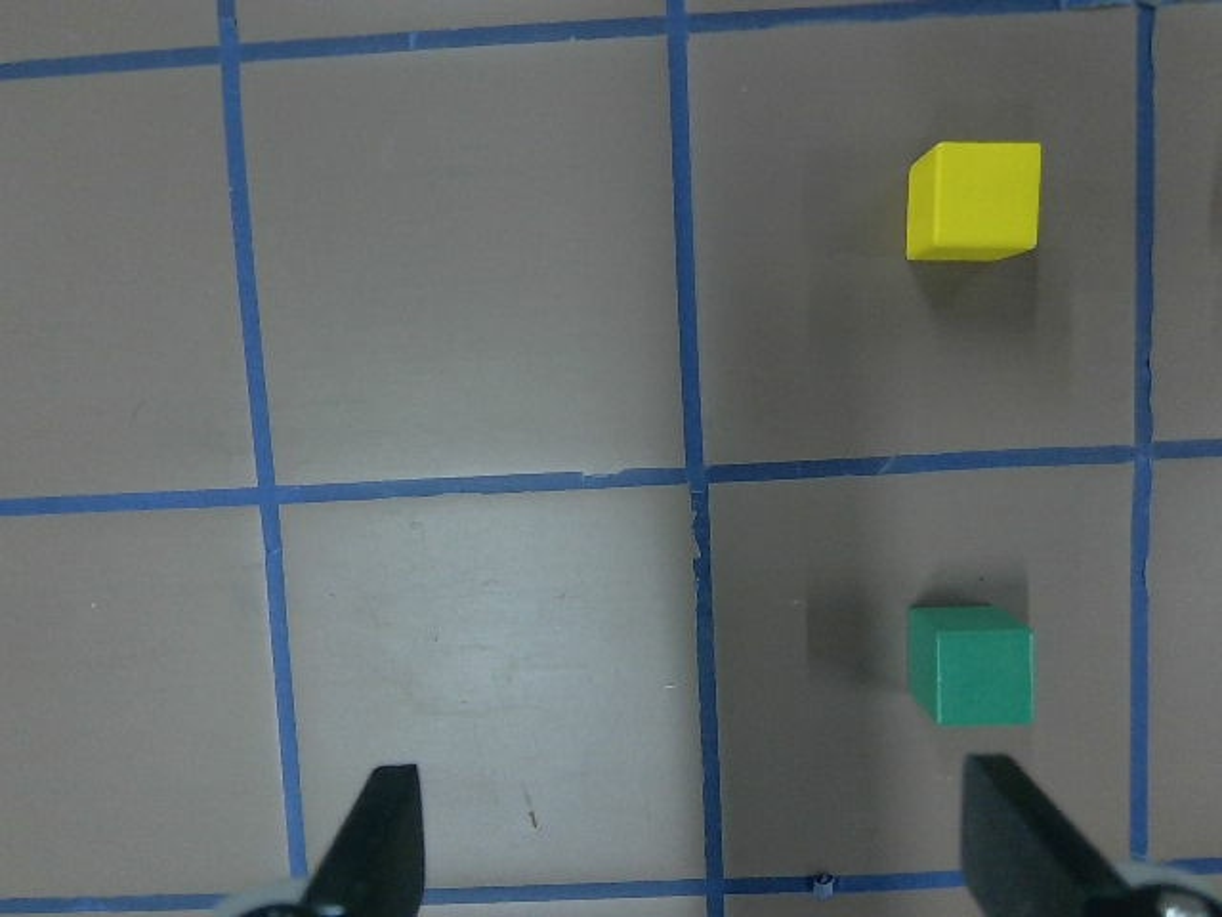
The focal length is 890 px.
### Suppose the green block at 969,654 gets nudged to the right in the picture; would it end up more centred?
no

### Splitting the photo down the middle, which half would be safe to throw away if the green block at 969,654 is needed, left or right?
left

